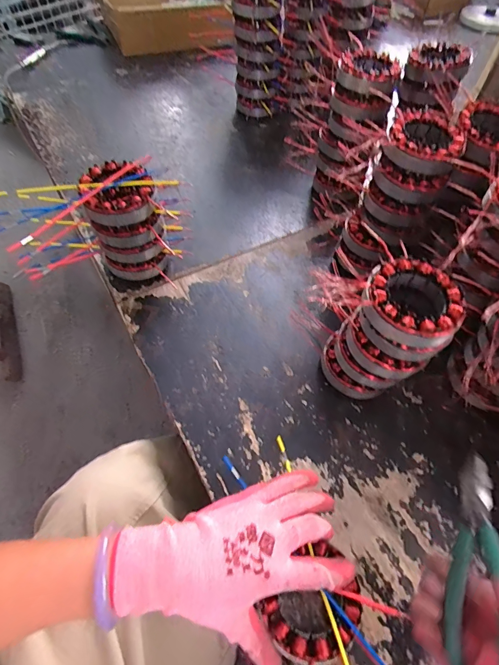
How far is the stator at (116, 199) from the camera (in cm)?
44.3
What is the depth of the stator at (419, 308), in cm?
34.5
